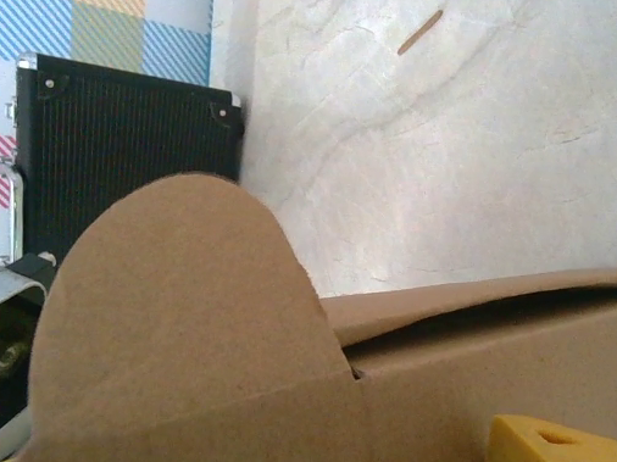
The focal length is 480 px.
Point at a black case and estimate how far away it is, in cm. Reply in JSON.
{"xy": [101, 131], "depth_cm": 44.2}
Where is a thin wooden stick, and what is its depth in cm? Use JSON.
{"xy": [429, 23], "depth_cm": 28.8}
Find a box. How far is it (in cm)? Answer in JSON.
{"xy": [221, 411], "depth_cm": 6.3}
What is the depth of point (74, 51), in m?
0.598
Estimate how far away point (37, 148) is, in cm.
41.8
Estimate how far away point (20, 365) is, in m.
0.130
